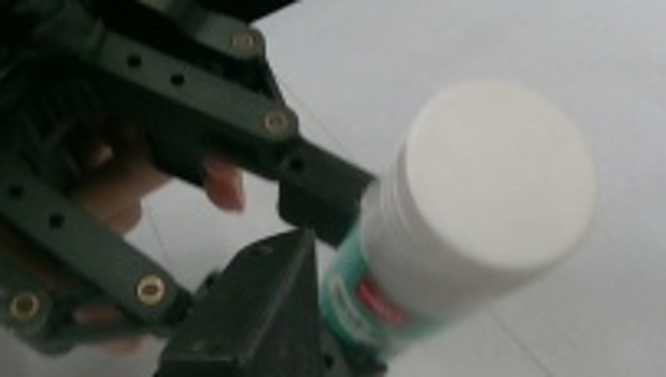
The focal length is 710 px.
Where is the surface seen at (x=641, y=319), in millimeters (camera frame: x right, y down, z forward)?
(95, 40, 206)

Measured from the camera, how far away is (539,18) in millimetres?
376

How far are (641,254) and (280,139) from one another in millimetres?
137

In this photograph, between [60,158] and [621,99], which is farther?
[621,99]

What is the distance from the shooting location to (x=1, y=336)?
12.63 inches

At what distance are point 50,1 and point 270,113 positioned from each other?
0.047m

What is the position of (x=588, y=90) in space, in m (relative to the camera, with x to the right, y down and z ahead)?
(0.115, -0.044, 0.310)

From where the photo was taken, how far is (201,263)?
12.30 inches

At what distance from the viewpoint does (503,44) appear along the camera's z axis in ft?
1.204

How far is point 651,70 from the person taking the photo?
306 millimetres

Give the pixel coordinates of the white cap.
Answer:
(490, 198)

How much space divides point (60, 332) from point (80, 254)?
0.016 metres

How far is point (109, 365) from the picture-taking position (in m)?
0.283

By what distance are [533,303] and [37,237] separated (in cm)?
15.1

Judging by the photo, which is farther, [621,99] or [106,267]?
[621,99]

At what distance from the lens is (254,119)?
0.158 m

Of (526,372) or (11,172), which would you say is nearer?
(11,172)

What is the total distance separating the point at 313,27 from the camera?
460 mm
